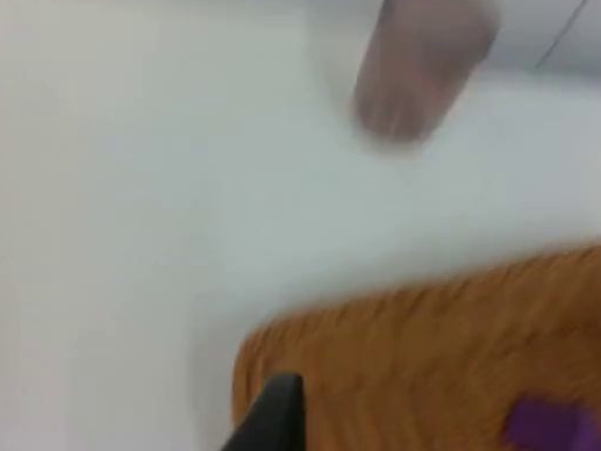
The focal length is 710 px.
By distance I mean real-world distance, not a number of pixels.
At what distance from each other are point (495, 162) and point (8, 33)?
35.7cm

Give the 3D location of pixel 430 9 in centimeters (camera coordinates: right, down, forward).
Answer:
(8.5, -14.0, 46.3)

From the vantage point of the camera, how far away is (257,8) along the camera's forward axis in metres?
0.551

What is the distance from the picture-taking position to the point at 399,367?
1.422 ft

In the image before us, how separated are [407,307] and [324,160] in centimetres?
14.6

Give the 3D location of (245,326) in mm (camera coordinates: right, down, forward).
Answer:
(-33, 61, 433)

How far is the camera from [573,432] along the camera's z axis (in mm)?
400

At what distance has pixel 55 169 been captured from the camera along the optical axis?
458 mm

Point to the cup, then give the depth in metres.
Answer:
(421, 56), 0.433 metres

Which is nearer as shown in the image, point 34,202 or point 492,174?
point 34,202

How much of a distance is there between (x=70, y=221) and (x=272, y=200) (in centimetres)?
12.8

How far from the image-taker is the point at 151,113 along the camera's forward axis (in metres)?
0.491

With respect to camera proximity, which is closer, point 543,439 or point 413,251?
point 543,439

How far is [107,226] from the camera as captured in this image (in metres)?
0.447

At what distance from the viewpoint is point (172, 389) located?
0.408 metres

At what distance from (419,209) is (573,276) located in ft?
0.378

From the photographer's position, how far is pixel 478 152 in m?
0.532
